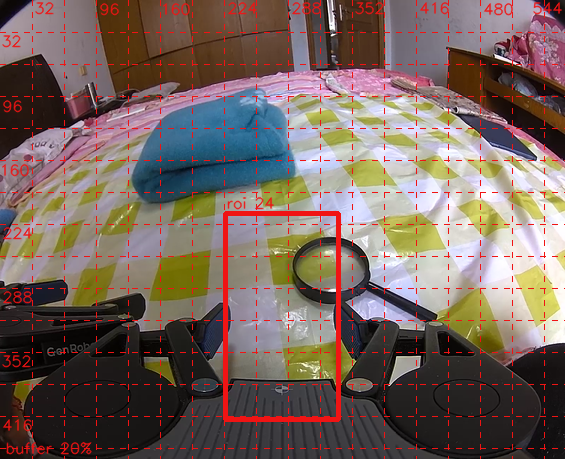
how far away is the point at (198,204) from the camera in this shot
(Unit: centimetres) 30.1 centimeters
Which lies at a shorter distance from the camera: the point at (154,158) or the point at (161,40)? The point at (154,158)
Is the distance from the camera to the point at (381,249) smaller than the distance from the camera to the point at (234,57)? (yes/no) Yes
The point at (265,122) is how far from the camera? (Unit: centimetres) 31.6 centimeters
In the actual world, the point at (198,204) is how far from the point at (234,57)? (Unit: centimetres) 217.1 centimeters
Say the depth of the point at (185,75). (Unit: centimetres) 183.3 centimeters
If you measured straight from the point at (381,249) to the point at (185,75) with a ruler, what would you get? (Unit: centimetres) 237.1 centimeters
